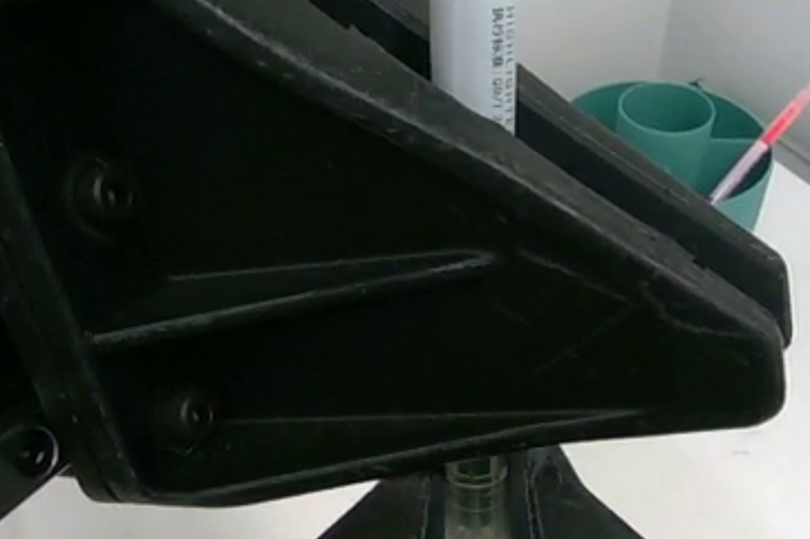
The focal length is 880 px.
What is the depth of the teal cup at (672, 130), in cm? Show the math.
Physical size: about 6.3 cm
Opposite edges: (617, 115), (707, 141)
Size in pixels = sqrt((707 - 617)^2 + (141 - 115)^2) = 94 px
Depth = focal length * physical size / size in pixels = 880 * 6.3 / 94 = 59.0 cm
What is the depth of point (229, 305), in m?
0.103
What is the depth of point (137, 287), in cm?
10.6
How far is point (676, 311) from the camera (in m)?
0.095
